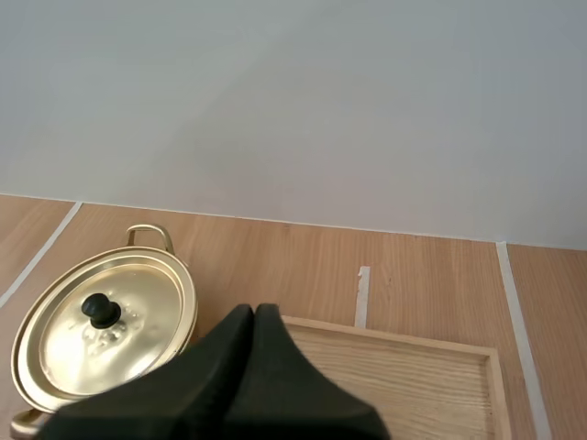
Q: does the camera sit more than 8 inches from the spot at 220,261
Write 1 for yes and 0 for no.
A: 1
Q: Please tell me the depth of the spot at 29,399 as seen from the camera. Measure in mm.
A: 293 millimetres
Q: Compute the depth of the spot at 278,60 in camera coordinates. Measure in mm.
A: 323 millimetres
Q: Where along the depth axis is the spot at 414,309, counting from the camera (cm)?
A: 39.6 centimetres
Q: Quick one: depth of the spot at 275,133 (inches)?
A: 15.3 inches
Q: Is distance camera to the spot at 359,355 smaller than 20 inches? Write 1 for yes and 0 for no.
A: 1
